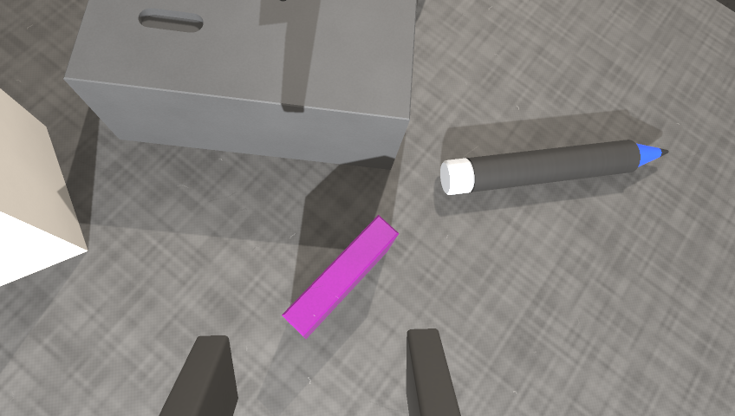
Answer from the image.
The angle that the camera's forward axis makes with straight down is 18 degrees.
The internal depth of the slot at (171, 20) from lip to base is 0.4 centimetres.
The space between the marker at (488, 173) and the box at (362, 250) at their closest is 4.1 centimetres.
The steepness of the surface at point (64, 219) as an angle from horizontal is 90 degrees.
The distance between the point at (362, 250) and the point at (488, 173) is 8.0 centimetres.
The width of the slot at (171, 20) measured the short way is 1.0 centimetres.
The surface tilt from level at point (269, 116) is 90 degrees.
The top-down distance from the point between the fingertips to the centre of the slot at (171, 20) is 14.8 centimetres.
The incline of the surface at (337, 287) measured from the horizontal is 0 degrees.
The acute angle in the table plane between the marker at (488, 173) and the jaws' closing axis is 7 degrees.
